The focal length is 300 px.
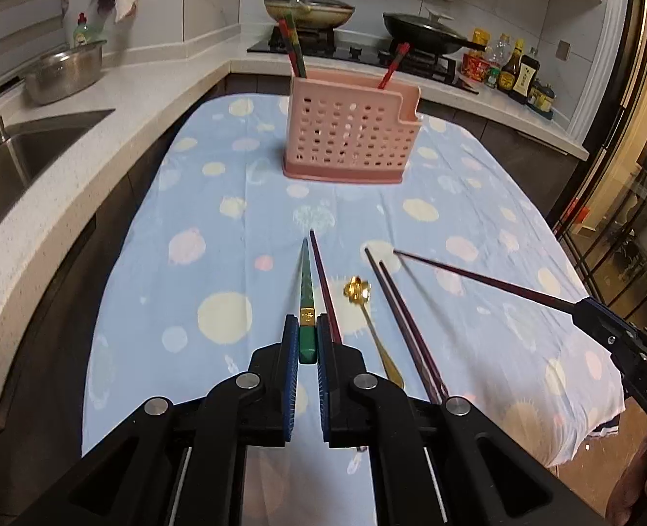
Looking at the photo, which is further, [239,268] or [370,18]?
[370,18]

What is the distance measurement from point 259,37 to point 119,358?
1.223m

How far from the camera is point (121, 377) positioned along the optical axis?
0.202 meters

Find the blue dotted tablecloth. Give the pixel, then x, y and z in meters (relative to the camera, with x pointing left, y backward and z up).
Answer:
[228,240], at (0.104, -0.317, 0.024)

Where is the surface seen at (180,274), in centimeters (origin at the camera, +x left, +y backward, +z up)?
(14.4, -27.9, -1.3)

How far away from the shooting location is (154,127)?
0.389 meters

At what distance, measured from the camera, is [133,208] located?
15.75 inches

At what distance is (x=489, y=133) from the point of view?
0.801m

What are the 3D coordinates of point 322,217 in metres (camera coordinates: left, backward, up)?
(0.001, -0.365, 0.055)

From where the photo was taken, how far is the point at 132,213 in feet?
1.309

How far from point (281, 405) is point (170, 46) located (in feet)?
3.052

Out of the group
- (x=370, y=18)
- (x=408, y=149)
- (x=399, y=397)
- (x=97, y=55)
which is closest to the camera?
(x=399, y=397)

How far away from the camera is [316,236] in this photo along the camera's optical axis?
1.125 ft

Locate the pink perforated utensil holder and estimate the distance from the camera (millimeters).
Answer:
(350, 136), 366 millimeters

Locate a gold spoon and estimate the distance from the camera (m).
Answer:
(372, 323), 0.282 m

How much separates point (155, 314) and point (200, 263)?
2.83 inches

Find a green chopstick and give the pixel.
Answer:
[306,292]

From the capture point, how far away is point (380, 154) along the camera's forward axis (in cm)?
40.3

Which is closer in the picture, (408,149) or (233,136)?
(408,149)

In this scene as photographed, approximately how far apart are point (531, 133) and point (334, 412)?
109.2 centimetres

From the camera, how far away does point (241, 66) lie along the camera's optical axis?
26.30 inches

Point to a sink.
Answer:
(13,148)
